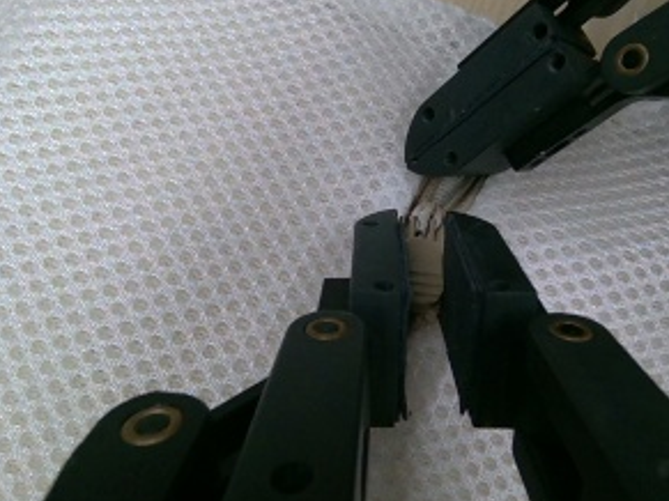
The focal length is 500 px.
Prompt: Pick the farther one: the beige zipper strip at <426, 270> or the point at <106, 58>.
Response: point at <106, 58>

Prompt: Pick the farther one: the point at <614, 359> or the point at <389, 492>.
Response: point at <389, 492>

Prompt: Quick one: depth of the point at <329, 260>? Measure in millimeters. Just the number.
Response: 116

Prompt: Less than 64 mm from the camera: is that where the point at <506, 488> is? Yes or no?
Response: no

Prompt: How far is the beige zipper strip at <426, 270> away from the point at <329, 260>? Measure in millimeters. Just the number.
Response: 25

